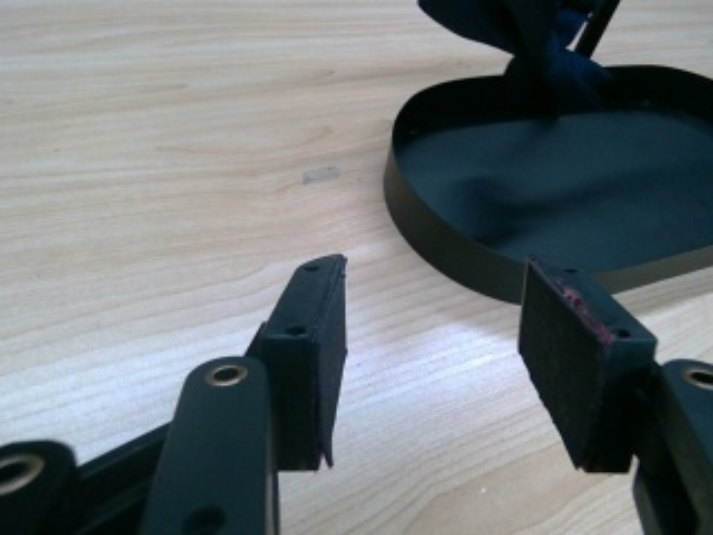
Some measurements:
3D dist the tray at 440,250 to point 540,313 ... 141 millimetres.
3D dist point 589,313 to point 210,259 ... 185 millimetres.
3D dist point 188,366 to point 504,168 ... 209 millimetres.
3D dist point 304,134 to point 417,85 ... 103 millimetres.
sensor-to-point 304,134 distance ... 293 millimetres.
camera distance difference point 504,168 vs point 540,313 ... 200 millimetres.
